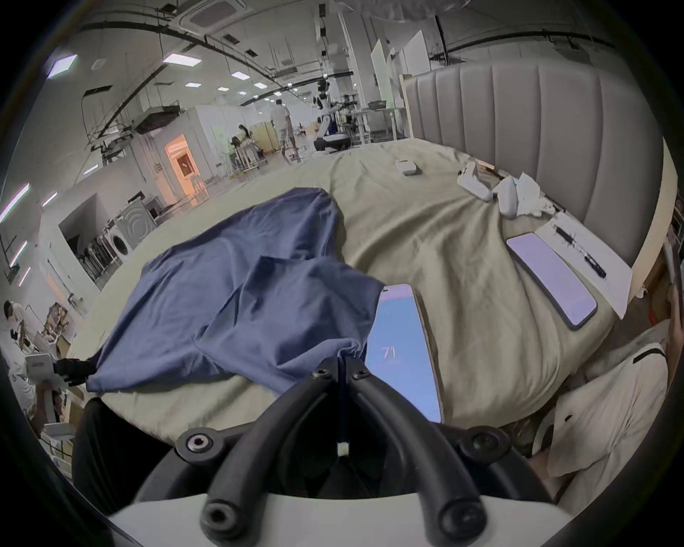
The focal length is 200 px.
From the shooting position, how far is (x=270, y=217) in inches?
16.10

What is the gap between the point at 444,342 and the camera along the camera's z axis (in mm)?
163

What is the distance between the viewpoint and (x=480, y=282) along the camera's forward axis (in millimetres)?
198

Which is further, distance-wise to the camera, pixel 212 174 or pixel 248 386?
pixel 212 174

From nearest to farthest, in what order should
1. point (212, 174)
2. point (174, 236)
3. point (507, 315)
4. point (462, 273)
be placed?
1. point (507, 315)
2. point (462, 273)
3. point (174, 236)
4. point (212, 174)

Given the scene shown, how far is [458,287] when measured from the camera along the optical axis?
0.662 feet

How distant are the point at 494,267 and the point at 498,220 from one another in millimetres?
131

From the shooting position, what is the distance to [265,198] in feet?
1.93

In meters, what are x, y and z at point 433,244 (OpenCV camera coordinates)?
(0.126, -0.041, 0.261)

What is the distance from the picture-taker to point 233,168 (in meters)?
5.35

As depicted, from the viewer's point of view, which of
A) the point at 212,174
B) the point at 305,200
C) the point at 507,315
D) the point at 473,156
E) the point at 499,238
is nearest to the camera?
the point at 507,315

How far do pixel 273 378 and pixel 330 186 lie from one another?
0.49m

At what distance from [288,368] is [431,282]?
0.17 m

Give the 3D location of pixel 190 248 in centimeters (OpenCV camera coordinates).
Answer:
(-41.9, -6.9, 45.3)

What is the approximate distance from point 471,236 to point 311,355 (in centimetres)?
27.0

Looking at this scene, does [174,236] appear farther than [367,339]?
Yes

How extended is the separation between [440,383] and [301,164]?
1.01 metres

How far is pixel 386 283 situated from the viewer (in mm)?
233

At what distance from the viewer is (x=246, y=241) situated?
0.39 meters

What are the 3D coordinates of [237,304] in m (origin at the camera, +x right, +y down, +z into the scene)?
(-0.140, 0.041, 0.245)

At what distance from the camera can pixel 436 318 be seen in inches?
7.21

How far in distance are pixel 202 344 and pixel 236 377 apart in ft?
0.24

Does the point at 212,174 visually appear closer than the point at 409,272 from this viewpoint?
No
